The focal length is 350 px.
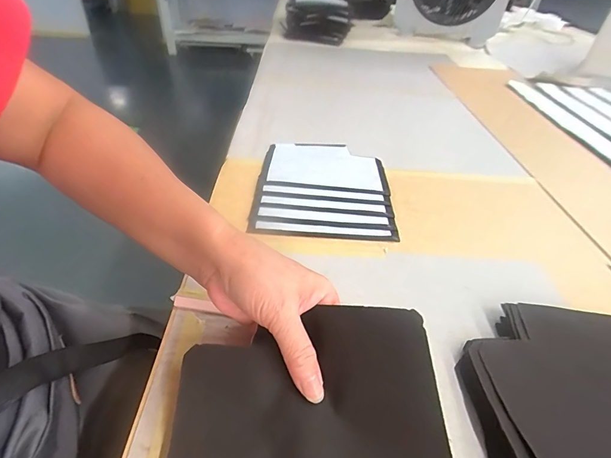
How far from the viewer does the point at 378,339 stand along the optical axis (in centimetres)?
24.0

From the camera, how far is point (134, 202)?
278 mm

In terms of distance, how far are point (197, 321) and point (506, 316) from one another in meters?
0.273

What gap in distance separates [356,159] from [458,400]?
353 mm

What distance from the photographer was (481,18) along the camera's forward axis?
88.6cm

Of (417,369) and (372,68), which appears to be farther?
(372,68)

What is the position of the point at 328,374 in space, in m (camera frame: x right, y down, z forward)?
(0.016, 0.100, 0.243)

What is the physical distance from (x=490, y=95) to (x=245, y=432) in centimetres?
92.0

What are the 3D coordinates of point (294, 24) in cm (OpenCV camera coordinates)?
(-3.2, -61.8, 106.7)

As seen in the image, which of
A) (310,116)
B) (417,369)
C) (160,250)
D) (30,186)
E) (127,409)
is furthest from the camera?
(310,116)

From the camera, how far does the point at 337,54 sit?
3.457 feet

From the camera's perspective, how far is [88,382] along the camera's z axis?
0.344 metres

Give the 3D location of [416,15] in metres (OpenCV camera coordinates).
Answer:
(0.374, -0.719, 1.195)

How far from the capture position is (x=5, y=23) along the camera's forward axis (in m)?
0.239

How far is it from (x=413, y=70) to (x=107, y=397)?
0.932 metres

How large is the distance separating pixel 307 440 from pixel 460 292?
214 mm

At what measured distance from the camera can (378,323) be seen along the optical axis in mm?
244

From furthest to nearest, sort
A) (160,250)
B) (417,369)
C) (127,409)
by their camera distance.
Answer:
(127,409)
(160,250)
(417,369)

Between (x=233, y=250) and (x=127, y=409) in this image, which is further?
(x=127, y=409)

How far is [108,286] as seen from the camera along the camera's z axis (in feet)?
1.718

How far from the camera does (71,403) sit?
1.027 ft

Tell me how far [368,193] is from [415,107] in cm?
47.4

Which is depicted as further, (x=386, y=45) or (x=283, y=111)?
(x=283, y=111)
